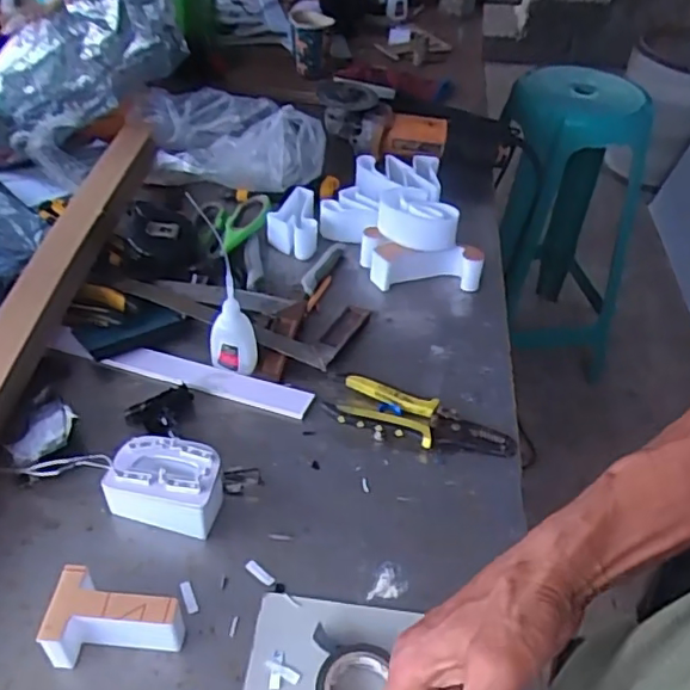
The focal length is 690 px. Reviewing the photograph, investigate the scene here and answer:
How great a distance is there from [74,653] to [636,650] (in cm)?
35.6

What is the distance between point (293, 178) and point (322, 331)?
10.91 inches

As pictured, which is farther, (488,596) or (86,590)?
(86,590)

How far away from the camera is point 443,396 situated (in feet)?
2.157

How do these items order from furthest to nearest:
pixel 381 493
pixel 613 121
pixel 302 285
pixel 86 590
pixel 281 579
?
pixel 613 121 → pixel 302 285 → pixel 381 493 → pixel 281 579 → pixel 86 590

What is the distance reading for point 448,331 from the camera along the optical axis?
2.432 feet

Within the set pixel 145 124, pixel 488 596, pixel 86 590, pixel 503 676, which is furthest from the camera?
pixel 145 124

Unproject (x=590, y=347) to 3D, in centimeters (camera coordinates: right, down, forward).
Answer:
(60.6, 0.7, 169.7)

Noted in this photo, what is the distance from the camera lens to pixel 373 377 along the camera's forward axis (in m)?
0.666

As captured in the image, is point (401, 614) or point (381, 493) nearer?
point (401, 614)

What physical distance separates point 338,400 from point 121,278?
285 mm

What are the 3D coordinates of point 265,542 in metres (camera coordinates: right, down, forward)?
(-0.062, 0.155, 0.538)

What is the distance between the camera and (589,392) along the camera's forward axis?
5.522 ft

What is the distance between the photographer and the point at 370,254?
783 millimetres

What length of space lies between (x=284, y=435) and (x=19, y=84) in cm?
58.8

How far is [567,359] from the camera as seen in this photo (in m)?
1.687

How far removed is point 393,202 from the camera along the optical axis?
803 mm

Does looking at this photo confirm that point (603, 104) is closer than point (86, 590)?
No

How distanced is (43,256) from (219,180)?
9.51 inches

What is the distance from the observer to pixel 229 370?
2.170 ft

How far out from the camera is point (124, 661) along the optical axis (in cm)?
46.8

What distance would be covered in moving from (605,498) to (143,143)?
75.5 centimetres

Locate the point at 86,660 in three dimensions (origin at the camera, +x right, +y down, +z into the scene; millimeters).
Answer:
(-177, 216, 469)
